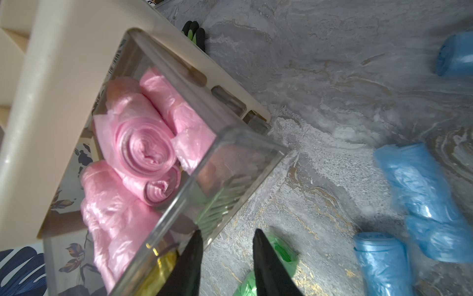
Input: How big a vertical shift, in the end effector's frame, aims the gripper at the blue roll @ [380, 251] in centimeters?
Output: down: 7.5
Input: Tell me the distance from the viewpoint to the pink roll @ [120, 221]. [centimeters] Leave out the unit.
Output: 12.5
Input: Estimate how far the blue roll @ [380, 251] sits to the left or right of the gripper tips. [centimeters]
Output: right: 15.1
